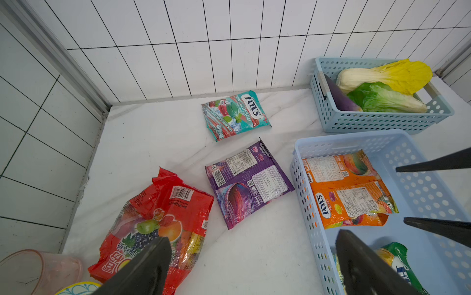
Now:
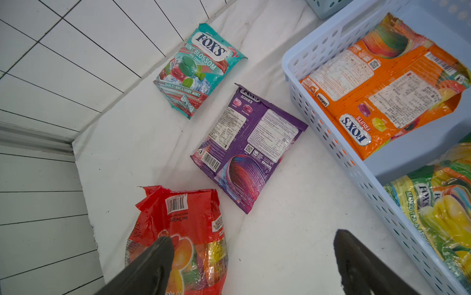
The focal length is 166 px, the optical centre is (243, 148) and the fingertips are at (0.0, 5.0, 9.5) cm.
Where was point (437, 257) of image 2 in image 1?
out of view
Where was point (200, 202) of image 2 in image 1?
[201, 201]
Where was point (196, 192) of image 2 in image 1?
[201, 193]
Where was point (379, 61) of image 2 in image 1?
[348, 173]
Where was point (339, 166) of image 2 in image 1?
[305, 227]
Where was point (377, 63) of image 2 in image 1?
[346, 173]
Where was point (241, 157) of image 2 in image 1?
[242, 186]
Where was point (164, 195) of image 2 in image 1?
[174, 183]
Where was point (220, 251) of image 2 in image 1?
[199, 246]
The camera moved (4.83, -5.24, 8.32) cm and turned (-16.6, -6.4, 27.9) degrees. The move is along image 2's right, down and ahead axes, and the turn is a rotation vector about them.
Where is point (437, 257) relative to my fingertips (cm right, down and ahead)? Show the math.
Same point in image 1: out of view, so can't triangulate
Estimated depth ≈ 13.9 cm
Right of the camera ≈ 16.3 cm
Down from the camera ≈ 8.6 cm
Offset = (right, down, depth) - fingertips = (16.3, 8.6, 13.9) - (0.0, 5.0, 9.5) = (16.3, 3.6, 4.4) cm
Would the fingertips close on that exact spot? no
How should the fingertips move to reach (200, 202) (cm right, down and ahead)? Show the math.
Same point in image 1: (201, 201)
Lens distortion: small
Corrected for the turn = (201, 201) rotated by (16.6, 6.4, -27.9) degrees = (238, 161)
Shift in y = 161 - 202 = -41 px
Pixels from centre = 161 - 148 = 13 px
Depth = (focal length * move down - pixels from centre * move ahead) / shift = (166 * (-5.24) - 13 * 8.32) / (-41) = (-869.84 - 108.16) / (-41) = -978 / (-41) = 23.9 cm
Right of the camera ≈ -6.3 cm
Down from the camera ≈ 7.3 cm
Offset = (right, down, depth) - fingertips = (-6.3, 7.3, 23.9) - (0.0, 5.0, 9.5) = (-6.3, 2.3, 14.4) cm
Would the fingertips close on that exact spot? no
